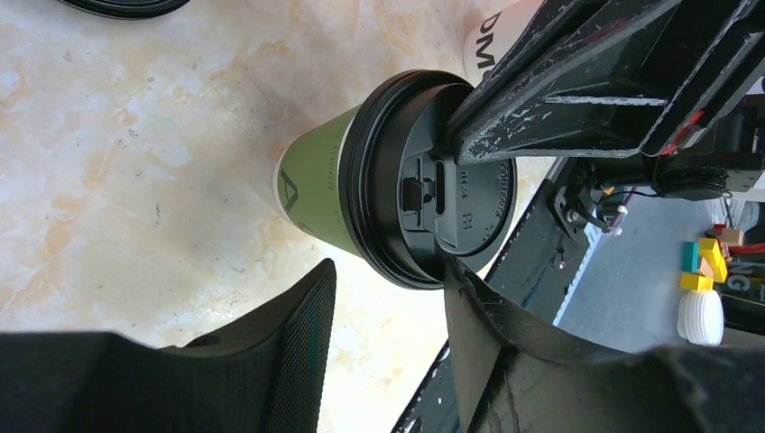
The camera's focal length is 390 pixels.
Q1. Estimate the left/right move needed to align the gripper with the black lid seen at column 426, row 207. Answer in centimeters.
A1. 1.3 centimeters to the right

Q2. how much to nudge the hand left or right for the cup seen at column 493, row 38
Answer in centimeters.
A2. 7.8 centimeters to the right

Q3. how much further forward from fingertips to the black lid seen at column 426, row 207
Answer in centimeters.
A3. 1.1 centimeters

